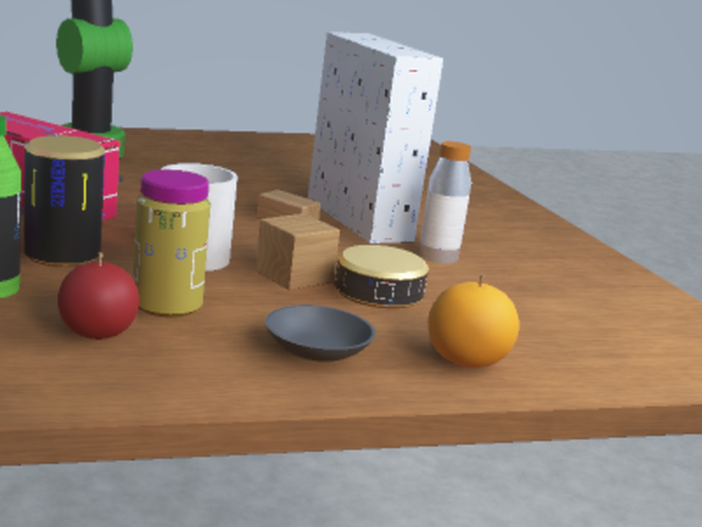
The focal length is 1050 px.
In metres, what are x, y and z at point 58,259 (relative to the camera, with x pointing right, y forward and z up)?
(-0.271, 0.957, 0.004)

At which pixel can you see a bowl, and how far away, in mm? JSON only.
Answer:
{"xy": [319, 331], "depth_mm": 885}

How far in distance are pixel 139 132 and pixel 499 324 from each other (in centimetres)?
83.3

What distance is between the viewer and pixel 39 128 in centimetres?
110.9

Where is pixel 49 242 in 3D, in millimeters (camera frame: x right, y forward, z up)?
(-278, 951, 20)

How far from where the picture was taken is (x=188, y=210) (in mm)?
853

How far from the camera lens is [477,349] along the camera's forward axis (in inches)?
32.95

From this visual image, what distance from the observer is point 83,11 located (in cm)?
128.3

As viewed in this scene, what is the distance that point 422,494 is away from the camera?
8.183ft

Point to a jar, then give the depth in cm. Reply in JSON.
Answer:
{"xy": [170, 242], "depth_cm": 85.6}

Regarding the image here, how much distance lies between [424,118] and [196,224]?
35.0cm

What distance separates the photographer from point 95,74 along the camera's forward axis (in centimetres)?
130.2

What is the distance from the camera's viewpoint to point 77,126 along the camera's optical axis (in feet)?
4.35

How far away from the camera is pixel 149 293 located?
2.864 feet

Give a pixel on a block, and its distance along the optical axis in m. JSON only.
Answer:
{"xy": [286, 205], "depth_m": 1.156}
